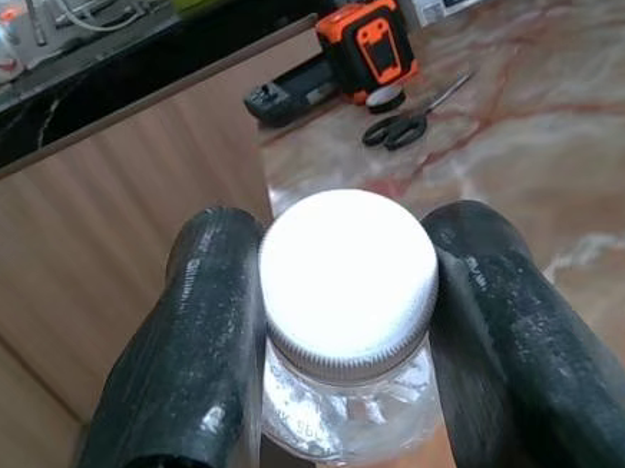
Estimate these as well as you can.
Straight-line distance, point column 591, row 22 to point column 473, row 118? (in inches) about 6.7 in
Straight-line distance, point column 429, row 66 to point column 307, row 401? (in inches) about 22.3 in
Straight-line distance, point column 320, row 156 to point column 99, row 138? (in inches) about 25.0 in
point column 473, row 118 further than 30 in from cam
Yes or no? no
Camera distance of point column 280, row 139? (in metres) about 0.633 m
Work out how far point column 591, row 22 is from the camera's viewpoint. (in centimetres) about 53.4 cm
